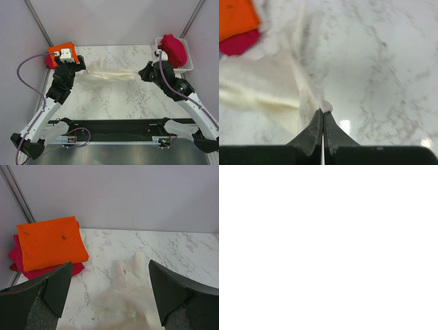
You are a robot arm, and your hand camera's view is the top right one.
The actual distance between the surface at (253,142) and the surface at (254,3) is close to 51.4 centimeters.
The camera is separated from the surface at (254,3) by 64.9 centimeters.
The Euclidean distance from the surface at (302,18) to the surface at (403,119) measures 45.8 centimeters.
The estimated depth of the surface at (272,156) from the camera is 3.2 centimeters.
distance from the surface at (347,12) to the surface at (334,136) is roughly 51.8 centimeters
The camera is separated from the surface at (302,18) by 60.0 centimeters.
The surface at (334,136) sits 8.7 centimeters from the camera.
